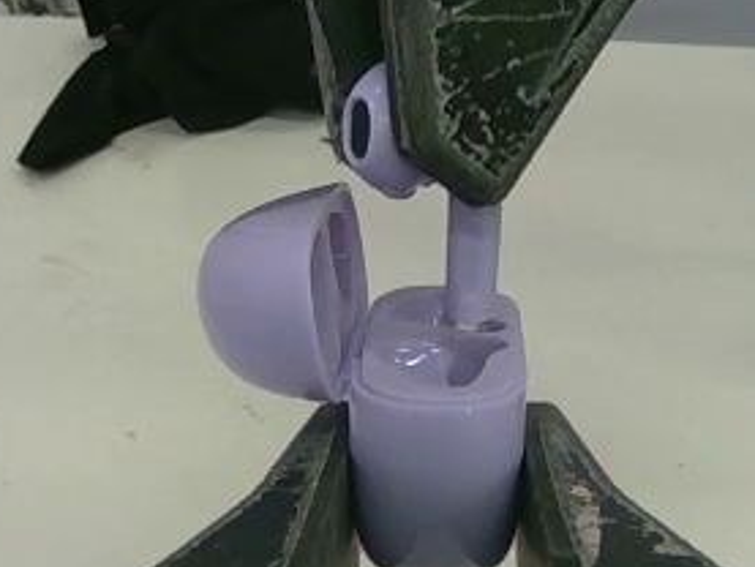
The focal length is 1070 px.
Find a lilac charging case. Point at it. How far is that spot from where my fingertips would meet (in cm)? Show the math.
Where the fingertips would meet: at (438, 424), depth ≈ 14.9 cm
Lilac charging case: at (429, 385), depth ≈ 11.4 cm
Ahead = object depth − fingertip depth = 11.4 − 14.9 = -3.5 cm
Right of the fingertips ≈ 0.0 cm
Down from the fingertips ≈ -0.9 cm
Distance = √(ahead² + right² + down²) = √((-3.5)² + 0.0² + (-0.9)²) = 3.6 cm
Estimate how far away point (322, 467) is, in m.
0.116
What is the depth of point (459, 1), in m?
0.109
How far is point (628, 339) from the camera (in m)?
0.524
